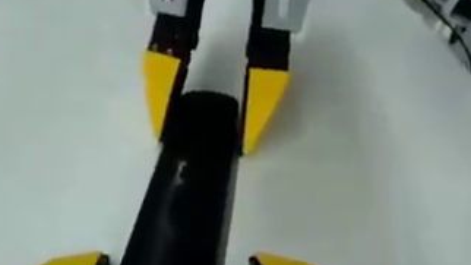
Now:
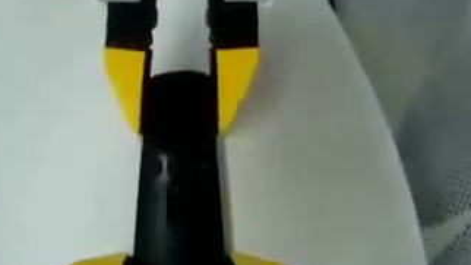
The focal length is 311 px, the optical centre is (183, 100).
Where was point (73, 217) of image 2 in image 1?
[420, 223]
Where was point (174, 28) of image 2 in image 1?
[392, 74]
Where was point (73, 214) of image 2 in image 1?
[418, 221]
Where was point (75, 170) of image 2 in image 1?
[402, 187]
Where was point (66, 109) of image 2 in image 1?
[363, 136]
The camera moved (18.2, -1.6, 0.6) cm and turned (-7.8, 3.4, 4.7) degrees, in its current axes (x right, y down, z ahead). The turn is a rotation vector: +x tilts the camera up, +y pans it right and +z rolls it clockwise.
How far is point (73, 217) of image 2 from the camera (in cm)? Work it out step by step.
Match in image 1: (420, 223)
Lens distortion: too large to triangulate
Depth ~ 13.6 cm
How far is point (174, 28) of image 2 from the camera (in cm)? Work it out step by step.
Match in image 1: (392, 74)
Lens distortion: too large to triangulate
Depth ~ 24.0 cm
